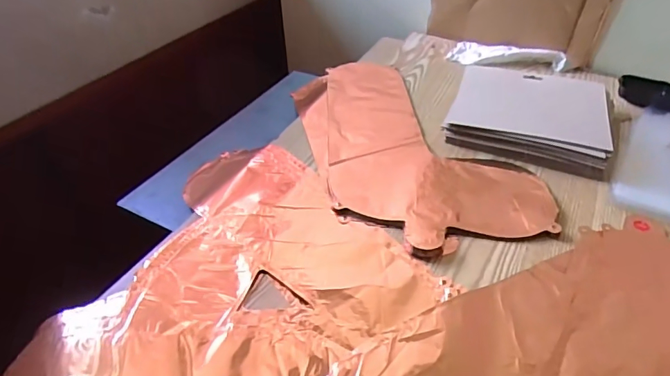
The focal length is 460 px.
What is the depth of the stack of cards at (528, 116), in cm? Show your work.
Edges: (448, 110), (614, 152)
Real size ≈ 23.3 cm
Size in pixels = √((614 − 448)² + (152 − 110)²) = 171 px
Depth = focal length × real size ÷ size in pixels = 460 × 23.3 ÷ 171 = 62.7 cm
